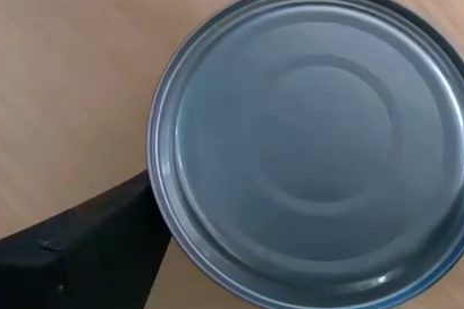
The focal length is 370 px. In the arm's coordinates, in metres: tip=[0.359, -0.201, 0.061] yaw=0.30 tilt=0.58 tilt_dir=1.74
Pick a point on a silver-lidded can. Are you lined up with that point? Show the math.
Silver-lidded can: pixel (319, 139)
Going straight down, the gripper lands at: (316, 175)
Gap right in the picture ≈ -0.003 m
Gap up in the picture ≈ 0.007 m
Picture right, in the arm's axes = (cos(yaw), sin(yaw)) = (cos(0.30), sin(0.30)) = (0.955, 0.296)
Picture up, in the arm's axes = (-sin(yaw), cos(yaw)) = (-0.296, 0.955)
Move = gap right · picture right + gap up · picture up = -0.003 · (0.955, 0.296) + 0.007 · (-0.296, 0.955) = (-0.005, 0.006) m
Goal = tip + move = (0.359, -0.201) + (-0.005, 0.006) = (0.354, -0.195) m
Distance to move = √((-0.005)² + 0.006²) = 0.008 m
Lined up (within 0.02 m)? 0.008 < 0.02, so yes
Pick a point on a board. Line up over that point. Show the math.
Board: pixel (28, 22)
Going straight down, the gripper lands at: (316, 175)
Gap right in the picture ≈ -0.101 m
Gap up in the picture ≈ 0.055 m
Picture right, in the arm's axes = (cos(yaw), sin(yaw)) = (cos(0.30), sin(0.30)) = (0.955, 0.296)
Picture up, in the arm's axes = (-sin(yaw), cos(yaw)) = (-0.296, 0.955)
Move = gap right · picture right + gap up · picture up = -0.101 · (0.955, 0.296) + 0.055 · (-0.296, 0.955) = (-0.113, 0.023) m
Goal = tip + move = (0.359, -0.201) + (-0.113, 0.023) = (0.246, -0.178) m
Distance to move = √((-0.113)² + 0.023²) = 0.115 m
Lined up before moving (within 0.02 m)? 0.115 ≥ 0.02, so no
